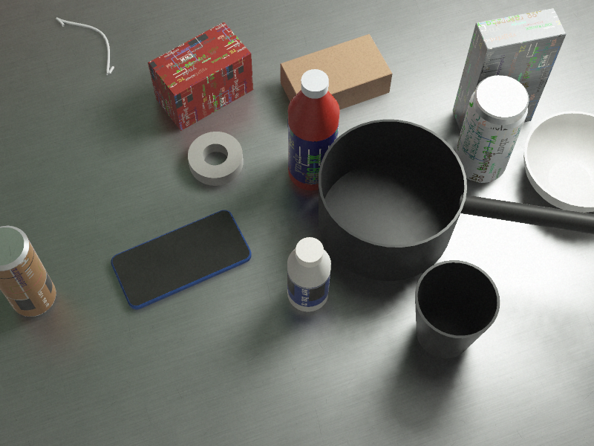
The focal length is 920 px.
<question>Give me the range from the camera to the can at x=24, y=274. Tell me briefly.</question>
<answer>In camera coordinates, the can at x=24, y=274 has a depth of 38.6 in.</answer>
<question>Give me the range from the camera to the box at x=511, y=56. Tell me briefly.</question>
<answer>In camera coordinates, the box at x=511, y=56 has a depth of 41.8 in.</answer>
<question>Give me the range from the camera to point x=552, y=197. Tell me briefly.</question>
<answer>In camera coordinates, point x=552, y=197 has a depth of 42.8 in.</answer>
